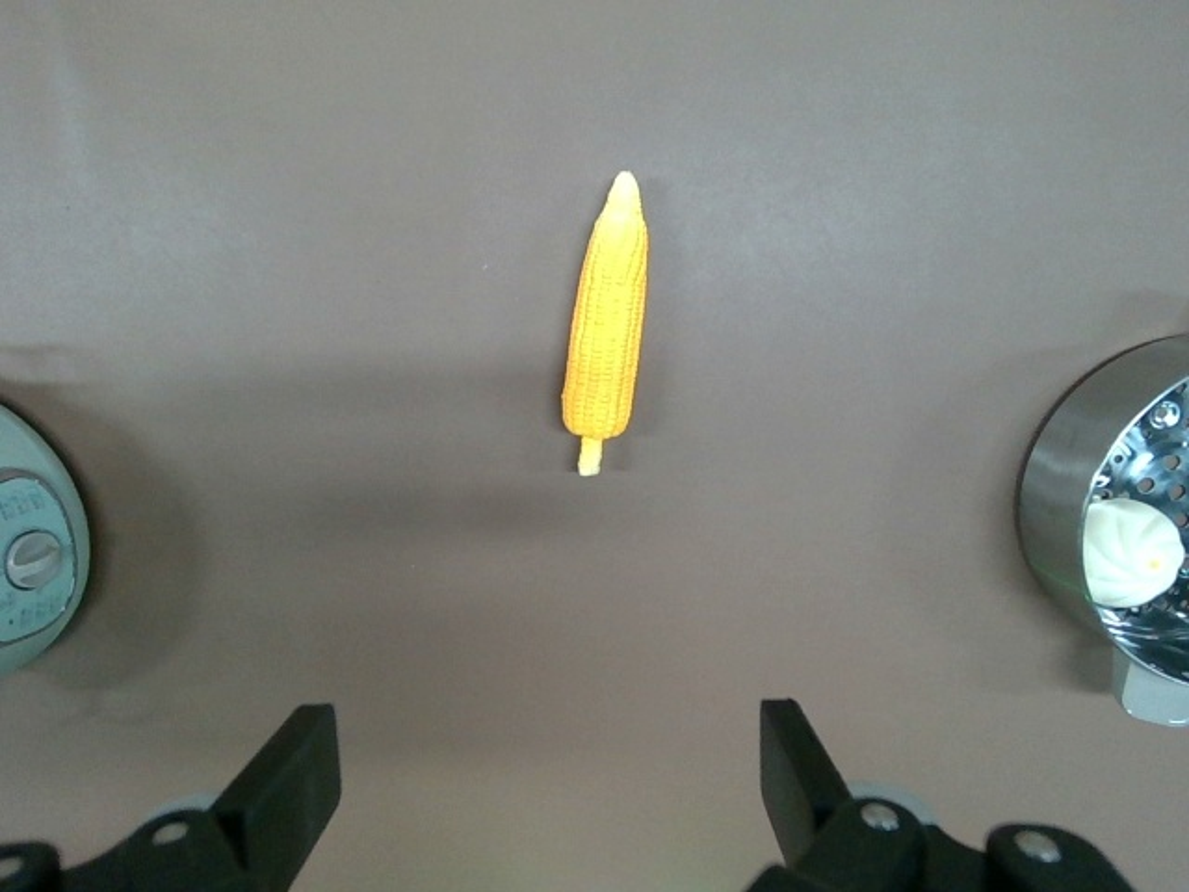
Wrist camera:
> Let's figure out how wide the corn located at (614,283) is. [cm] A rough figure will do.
Approx. 5 cm
